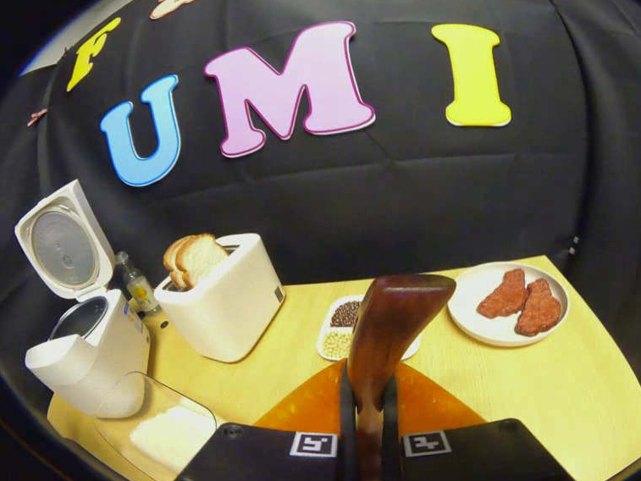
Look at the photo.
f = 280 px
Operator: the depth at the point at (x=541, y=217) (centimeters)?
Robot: 50.0
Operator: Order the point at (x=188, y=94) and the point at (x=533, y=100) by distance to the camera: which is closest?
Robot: point at (x=533, y=100)
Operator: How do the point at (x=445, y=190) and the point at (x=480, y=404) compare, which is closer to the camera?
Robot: point at (x=480, y=404)
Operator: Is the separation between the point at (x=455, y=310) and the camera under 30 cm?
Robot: no
